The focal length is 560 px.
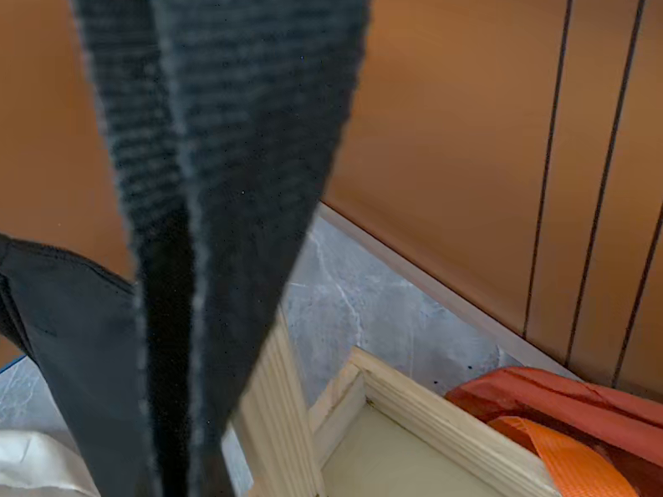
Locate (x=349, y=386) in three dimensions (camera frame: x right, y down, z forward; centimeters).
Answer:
(0.8, 9.8, 48.6)

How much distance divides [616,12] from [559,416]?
0.870ft

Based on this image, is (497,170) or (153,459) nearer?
(153,459)

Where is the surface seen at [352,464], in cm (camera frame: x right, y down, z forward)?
(0.8, 15.4, 49.3)

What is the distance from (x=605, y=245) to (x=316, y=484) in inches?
10.41

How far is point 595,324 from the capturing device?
0.533 m

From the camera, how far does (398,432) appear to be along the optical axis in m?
0.509

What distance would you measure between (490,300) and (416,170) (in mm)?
134

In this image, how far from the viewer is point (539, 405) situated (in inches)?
19.19

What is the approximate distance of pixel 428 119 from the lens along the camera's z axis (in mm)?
530

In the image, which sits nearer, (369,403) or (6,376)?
(369,403)

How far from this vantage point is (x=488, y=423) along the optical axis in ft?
1.581

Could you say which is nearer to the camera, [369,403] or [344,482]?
[344,482]

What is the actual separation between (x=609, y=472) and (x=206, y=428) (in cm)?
40.9

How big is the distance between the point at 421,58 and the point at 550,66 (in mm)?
108

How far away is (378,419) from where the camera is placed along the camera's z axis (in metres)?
0.516

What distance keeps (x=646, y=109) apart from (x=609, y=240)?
4.17 inches

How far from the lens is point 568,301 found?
53.8cm

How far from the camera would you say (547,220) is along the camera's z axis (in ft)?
1.647

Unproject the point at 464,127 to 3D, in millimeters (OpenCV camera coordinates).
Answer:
(105, -98, 506)

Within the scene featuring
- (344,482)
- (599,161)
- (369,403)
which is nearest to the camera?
(599,161)

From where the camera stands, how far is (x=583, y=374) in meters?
0.578

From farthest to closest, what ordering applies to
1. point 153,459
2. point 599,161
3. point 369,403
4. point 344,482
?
point 369,403 > point 344,482 > point 599,161 > point 153,459
